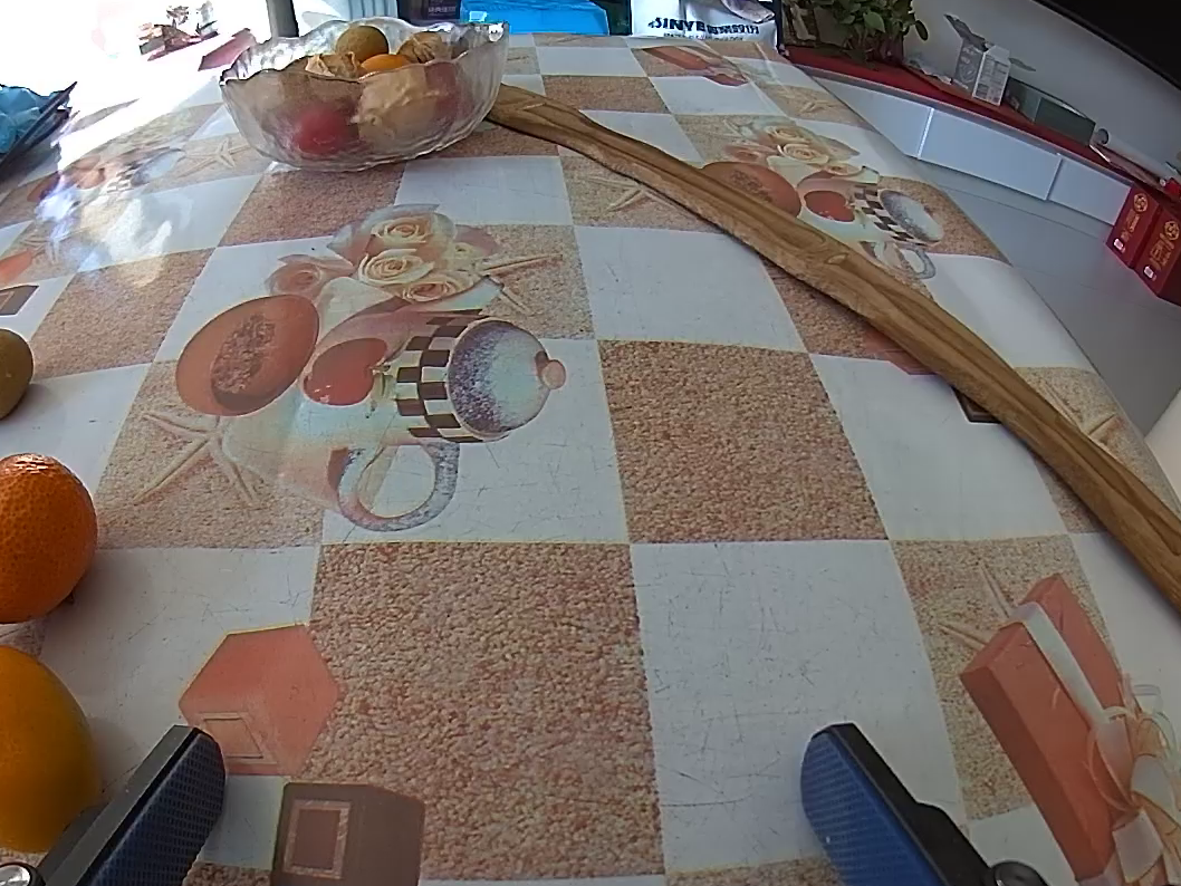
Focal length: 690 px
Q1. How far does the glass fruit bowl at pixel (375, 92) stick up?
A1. 5 centimeters

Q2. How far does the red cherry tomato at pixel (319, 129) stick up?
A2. 3 centimeters

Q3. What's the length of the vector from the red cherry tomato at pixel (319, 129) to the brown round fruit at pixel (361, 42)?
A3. 8 centimeters

